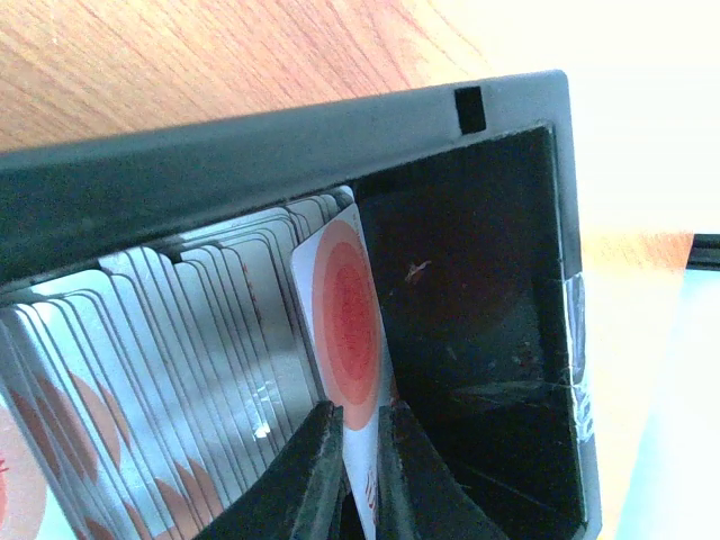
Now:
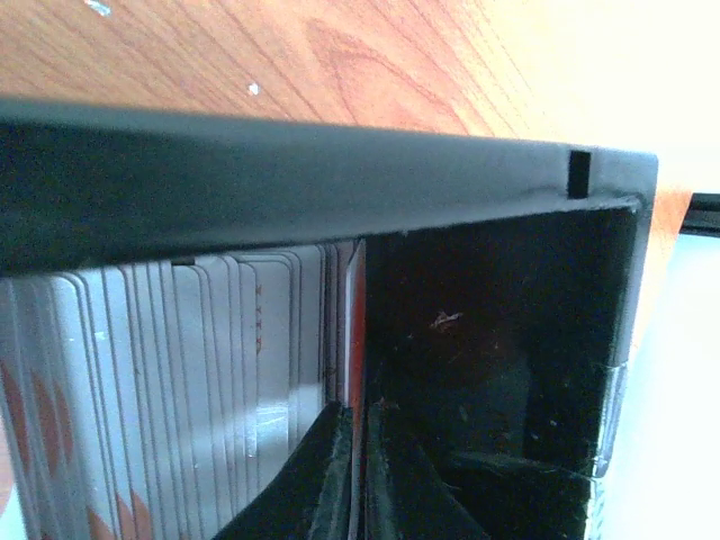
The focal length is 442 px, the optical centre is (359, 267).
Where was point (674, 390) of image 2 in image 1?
[697, 404]
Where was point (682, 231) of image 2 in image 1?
[688, 266]
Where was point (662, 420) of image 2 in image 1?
[689, 431]
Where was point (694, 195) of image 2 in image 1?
[696, 235]
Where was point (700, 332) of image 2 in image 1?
[714, 352]
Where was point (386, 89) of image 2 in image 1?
hidden
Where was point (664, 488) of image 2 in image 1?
[698, 493]
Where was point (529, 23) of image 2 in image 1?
[575, 104]
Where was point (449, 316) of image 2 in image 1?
moved
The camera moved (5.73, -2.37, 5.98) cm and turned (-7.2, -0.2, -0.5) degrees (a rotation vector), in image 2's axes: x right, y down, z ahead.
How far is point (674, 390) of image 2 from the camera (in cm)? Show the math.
Match in image 1: (697, 404)
Lens distortion: small
Without the rotation = (697, 404) rotated by (7.2, 0.2, 0.5) degrees = (688, 348)
Shift in y = 348 − 390 = -42 px
Pixels from centre = 348 − 267 = 81 px
Depth = (focal length × move down − pixels from centre × move ahead) / shift = (442 × (-2.37) − 81 × 5.98) / (-42) = (-1047.54 − 484.38) / (-42) = -1531.92 / (-42) = 36.5 cm
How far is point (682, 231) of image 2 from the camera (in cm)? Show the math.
Match in image 1: (688, 266)
Lens distortion: small
Without the rotation = (688, 266) rotated by (7.2, 0.2, 0.5) degrees = (693, 213)
Shift in y = 213 − 231 = -18 px
Pixels from centre = 213 − 267 = -54 px
Depth = (focal length × move down − pixels from centre × move ahead) / shift = (442 × (-2.37) − (-54) × 5.98) / (-18) = (-1047.54 − (-322.92)) / (-18) = -724.62 / (-18) = 40.3 cm
